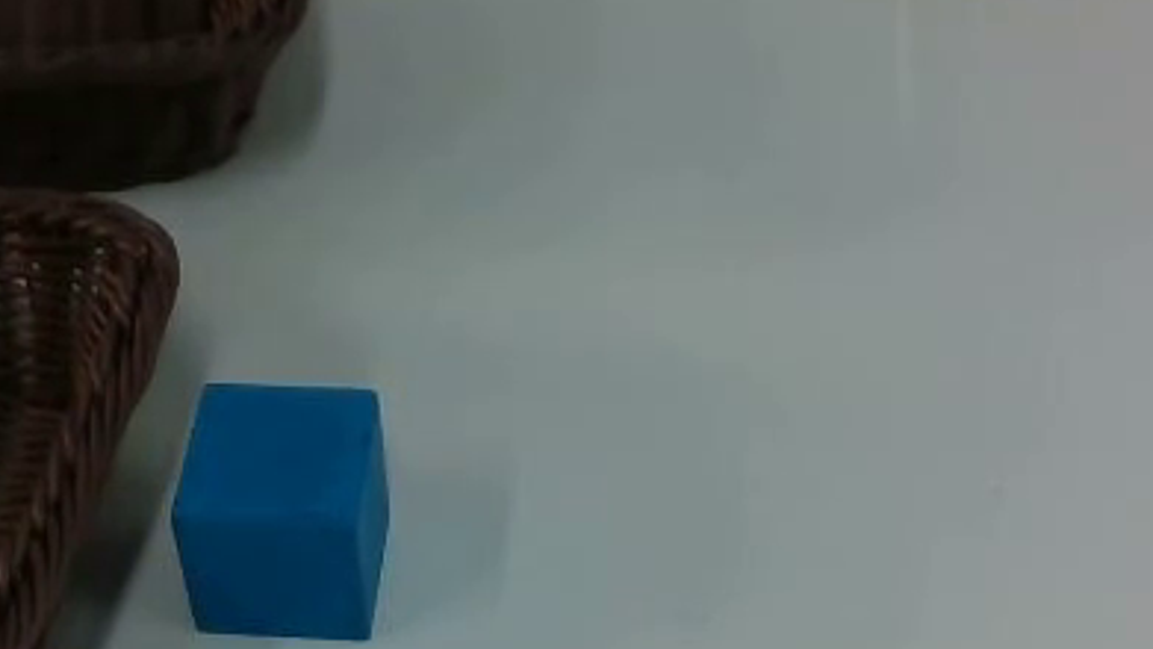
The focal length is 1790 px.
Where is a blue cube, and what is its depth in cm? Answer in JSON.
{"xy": [278, 514], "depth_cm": 46.0}
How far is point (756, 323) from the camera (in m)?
0.568
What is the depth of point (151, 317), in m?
0.486
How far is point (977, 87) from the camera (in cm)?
63.9
